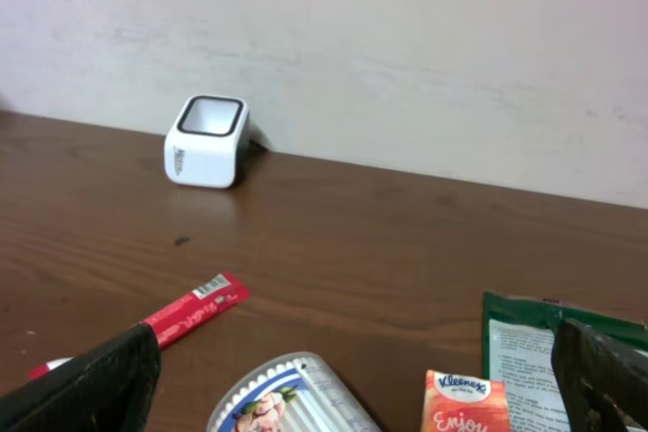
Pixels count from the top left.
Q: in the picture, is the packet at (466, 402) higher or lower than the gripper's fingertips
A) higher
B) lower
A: B
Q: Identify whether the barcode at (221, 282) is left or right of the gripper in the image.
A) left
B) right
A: A
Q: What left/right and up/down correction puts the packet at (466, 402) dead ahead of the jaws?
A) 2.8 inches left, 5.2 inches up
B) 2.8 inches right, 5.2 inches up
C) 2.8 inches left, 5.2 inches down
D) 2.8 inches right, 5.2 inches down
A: D
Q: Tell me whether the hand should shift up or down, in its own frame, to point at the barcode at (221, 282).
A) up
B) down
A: B
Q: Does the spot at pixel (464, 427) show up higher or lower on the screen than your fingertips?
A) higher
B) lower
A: B
